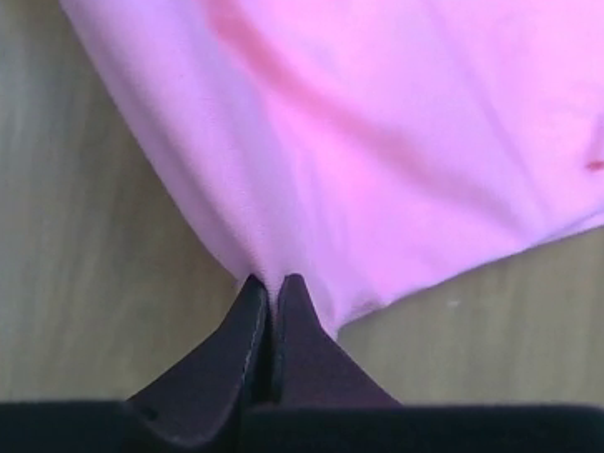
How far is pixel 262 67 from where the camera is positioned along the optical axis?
0.248 metres

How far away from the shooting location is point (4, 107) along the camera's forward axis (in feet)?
0.771

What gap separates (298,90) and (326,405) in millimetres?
185

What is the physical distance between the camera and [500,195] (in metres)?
0.265

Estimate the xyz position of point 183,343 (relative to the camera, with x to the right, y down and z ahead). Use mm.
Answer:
(-44, 43, 244)

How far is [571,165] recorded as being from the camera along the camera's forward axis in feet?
0.909

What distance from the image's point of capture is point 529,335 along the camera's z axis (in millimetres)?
272

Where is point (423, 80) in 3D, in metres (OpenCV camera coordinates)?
(0.048, -0.058, 0.261)

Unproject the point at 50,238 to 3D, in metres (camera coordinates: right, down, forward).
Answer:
(-0.090, 0.004, 0.236)

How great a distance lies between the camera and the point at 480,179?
0.263 m

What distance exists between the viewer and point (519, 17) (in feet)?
0.899

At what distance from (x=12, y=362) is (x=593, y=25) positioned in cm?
27.1

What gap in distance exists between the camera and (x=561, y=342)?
27.5 cm

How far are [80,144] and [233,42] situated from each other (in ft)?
0.223

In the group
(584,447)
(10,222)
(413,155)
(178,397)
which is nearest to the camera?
(584,447)

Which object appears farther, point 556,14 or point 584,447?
point 556,14

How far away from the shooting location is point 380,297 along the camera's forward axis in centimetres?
25.3

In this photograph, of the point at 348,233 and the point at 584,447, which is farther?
the point at 348,233

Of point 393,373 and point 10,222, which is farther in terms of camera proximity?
point 393,373

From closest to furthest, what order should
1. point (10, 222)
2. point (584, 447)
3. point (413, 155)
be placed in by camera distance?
point (584, 447), point (10, 222), point (413, 155)

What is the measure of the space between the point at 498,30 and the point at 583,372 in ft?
0.483

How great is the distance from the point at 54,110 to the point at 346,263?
0.122 m

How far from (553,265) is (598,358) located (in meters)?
0.044
